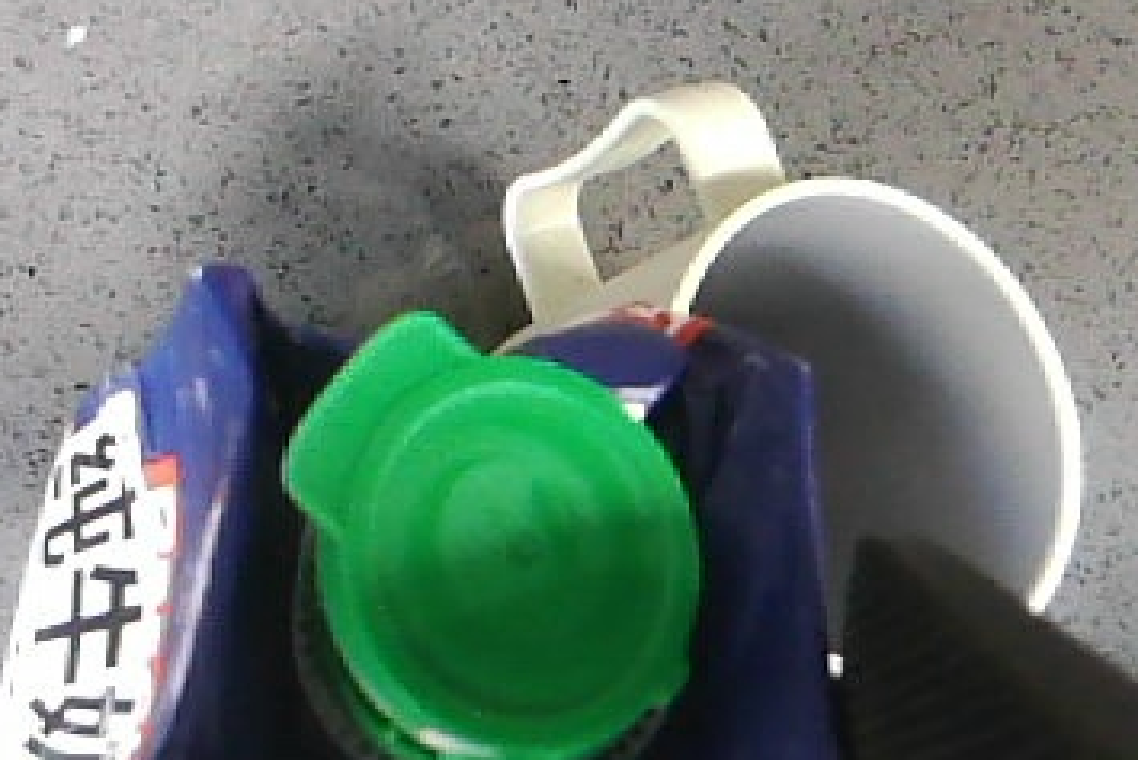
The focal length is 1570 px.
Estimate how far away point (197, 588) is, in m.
0.099
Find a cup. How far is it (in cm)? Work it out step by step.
Pixel: (912, 389)
Edge pixels: (600, 134), (1058, 582)
Apparent span = sqrt((1058 - 600)^2 + (582 - 134)^2) = 641 px
True span: about 11.9 cm
Depth = focal length * true span / apparent span = 1570 * 11.9 / 641 = 29.1 cm
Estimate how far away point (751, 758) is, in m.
0.098
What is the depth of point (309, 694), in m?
0.101
